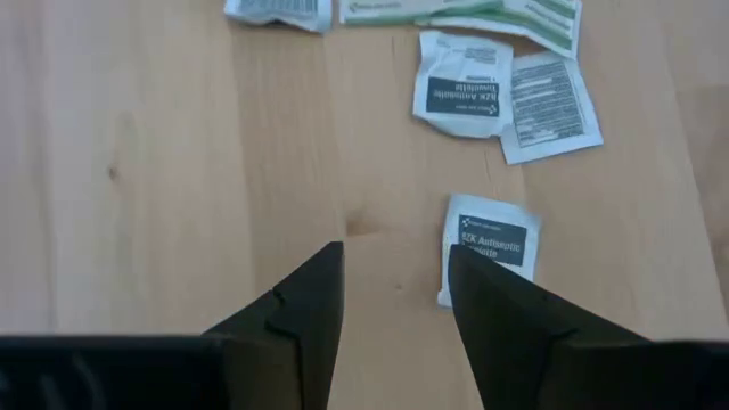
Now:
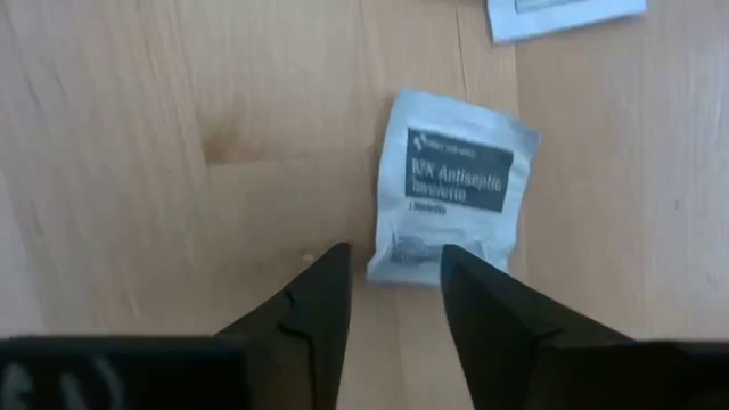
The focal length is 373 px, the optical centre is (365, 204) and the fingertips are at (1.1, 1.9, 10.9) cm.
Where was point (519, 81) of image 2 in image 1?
[526, 186]
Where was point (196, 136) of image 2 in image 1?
[342, 216]
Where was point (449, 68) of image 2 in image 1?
[481, 181]
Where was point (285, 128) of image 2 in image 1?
[388, 214]
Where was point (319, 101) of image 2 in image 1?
[407, 200]
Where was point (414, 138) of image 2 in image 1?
[462, 220]
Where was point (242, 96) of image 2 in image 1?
[365, 195]
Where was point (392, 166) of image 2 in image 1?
[450, 236]
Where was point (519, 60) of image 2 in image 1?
[525, 175]
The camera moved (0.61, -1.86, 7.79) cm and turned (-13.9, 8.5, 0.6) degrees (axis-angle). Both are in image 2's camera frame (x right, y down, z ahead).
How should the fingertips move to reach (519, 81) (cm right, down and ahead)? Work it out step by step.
In image 1: (526, 186)
Lens distortion: small
Corrected for the turn = (526, 186) rotated by (13.9, -8.5, -0.6) degrees = (468, 94)
Shift in x = 468 - 519 = -51 px
Pixels from centre = 468 - 365 = 103 px
Depth = (focal length * move right - pixels from centre * move ahead) / shift = (373 * 0.61 - 103 * 7.79) / (-51) = (227.53 - 802.37) / (-51) = -574.84 / (-51) = 11.3 cm
Right of the camera = (x - centre x) * depth / focal length = (519 - 365) * 11.3 / 373 = 4.7 cm
Down from the camera = (y - centre y) * depth / focal length = (81 - 204) * 11.3 / 373 = -3.7 cm
From the fingertips = (right, down, depth) - fingertips = (4.7, -3.7, 11.3) - (1.1, 1.9, 10.9) = (3.6, -5.6, 0.4) cm
If I closed now, would that point be between the fingertips? no
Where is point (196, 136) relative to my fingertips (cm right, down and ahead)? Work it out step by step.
In image 1: (342, 216)
Lens distortion: small
Corrected for the turn = (342, 216) rotated by (13.9, -8.5, -0.6) degrees = (284, 124)
Shift in x = 284 - 196 = 88 px
Pixels from centre = 284 - 365 = -81 px
Depth = (focal length * move right - pixels from centre * move ahead) / shift = (373 * 0.61 - (-81) * 7.79) / 88 = (227.53 - (-630.99)) / 88 = 858.52 / 88 = 9.8 cm
Right of the camera = (x - centre x) * depth / focal length = (196 - 365) * 9.8 / 373 = -4.4 cm
Down from the camera = (y - centre y) * depth / focal length = (136 - 204) * 9.8 / 373 = -1.8 cm
From the fingertips = (right, down, depth) - fingertips = (-4.4, -1.8, 9.8) - (1.1, 1.9, 10.9) = (-5.5, -3.7, -1.1) cm
If I closed now, would that point be between the fingertips? no
